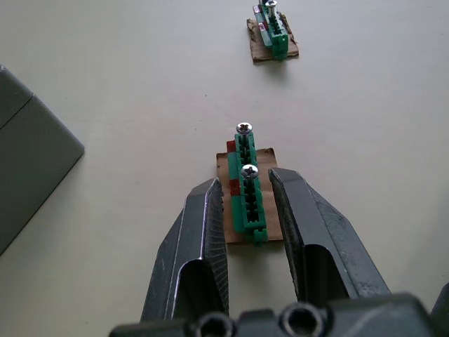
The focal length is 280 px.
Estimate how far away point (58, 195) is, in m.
0.129
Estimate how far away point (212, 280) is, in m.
0.065
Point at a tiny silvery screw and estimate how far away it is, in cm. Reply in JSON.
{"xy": [250, 172], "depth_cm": 10.5}
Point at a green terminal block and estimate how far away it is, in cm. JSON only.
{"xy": [248, 212], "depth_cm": 10.1}
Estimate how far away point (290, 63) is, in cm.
15.7
